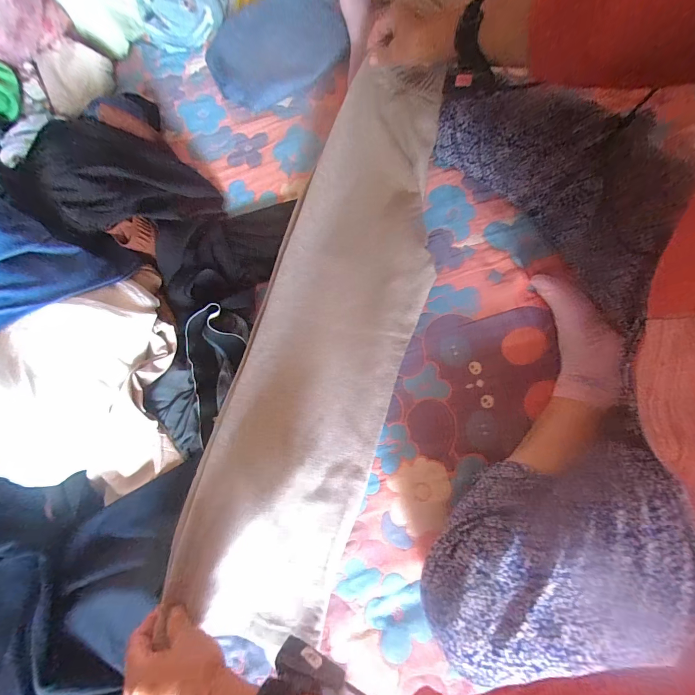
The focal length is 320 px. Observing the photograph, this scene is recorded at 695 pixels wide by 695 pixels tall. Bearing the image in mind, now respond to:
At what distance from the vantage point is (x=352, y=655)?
41.6cm

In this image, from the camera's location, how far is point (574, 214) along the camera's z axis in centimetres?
46.4

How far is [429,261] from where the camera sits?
0.49m

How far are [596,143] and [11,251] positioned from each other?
0.79m

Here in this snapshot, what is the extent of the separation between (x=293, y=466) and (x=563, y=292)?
483 millimetres

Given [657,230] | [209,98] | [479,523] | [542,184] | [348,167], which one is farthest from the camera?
[209,98]

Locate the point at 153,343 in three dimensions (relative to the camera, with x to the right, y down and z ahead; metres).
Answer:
(-0.292, -0.006, 0.478)

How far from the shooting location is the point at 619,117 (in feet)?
1.37

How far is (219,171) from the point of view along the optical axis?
64.2cm

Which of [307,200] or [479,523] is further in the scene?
[307,200]

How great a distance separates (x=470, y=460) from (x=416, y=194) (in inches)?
17.24

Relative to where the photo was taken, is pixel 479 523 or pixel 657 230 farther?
pixel 657 230

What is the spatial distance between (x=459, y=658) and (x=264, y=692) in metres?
0.19

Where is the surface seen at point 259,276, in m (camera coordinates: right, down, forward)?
(-0.160, -0.130, 0.579)

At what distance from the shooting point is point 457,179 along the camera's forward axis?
58.4 centimetres

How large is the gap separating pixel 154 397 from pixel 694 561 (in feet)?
2.13

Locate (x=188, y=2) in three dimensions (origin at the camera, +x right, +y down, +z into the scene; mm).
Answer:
(-340, -739, 679)

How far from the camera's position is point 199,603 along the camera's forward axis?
1.243ft

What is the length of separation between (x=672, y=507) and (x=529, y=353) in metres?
0.23

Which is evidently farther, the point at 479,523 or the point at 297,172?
the point at 297,172

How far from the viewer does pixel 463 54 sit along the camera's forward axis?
0.43 meters

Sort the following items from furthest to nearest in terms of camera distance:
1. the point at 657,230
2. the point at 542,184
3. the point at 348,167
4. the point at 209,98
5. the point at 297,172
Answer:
1. the point at 209,98
2. the point at 297,172
3. the point at 348,167
4. the point at 542,184
5. the point at 657,230

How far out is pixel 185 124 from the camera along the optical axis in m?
0.68
